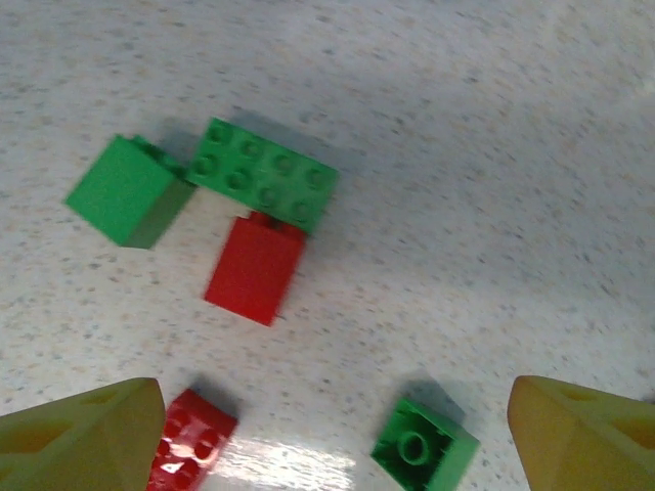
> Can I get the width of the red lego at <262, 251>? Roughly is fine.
0.03 meters
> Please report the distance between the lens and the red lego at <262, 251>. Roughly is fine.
0.17 meters
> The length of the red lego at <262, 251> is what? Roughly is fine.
0.04 meters
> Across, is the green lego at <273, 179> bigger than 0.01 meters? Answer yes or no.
yes
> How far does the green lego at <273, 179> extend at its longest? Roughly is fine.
0.06 meters
